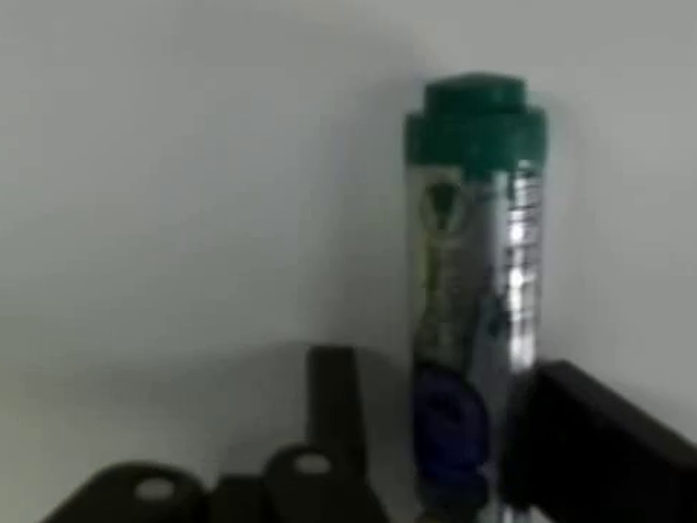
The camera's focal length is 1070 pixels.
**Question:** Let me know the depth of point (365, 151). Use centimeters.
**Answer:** Around 17 centimeters.

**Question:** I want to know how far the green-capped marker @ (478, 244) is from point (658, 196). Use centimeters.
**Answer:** That's roughly 3 centimeters.

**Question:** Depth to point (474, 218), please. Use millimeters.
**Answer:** 149 millimeters or so.

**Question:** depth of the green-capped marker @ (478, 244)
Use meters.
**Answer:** 0.15 meters from the camera.

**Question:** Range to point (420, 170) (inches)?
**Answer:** Looks like 6 inches.

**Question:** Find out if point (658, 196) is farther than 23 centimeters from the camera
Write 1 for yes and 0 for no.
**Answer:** 0

